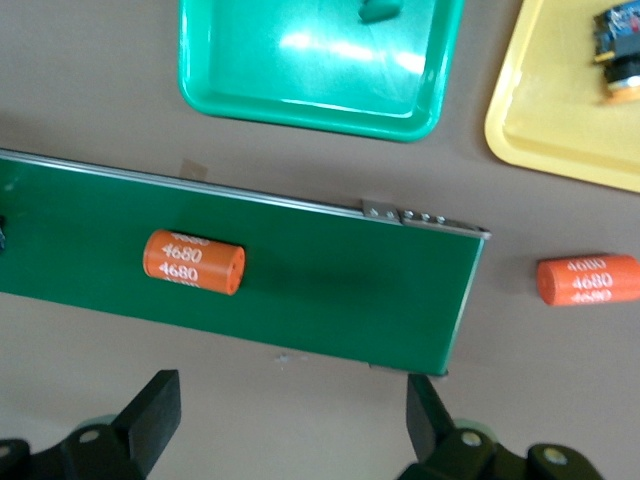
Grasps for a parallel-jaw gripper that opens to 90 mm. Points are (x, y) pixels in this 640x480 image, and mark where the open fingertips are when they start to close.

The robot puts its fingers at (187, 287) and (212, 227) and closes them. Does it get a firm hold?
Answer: Yes

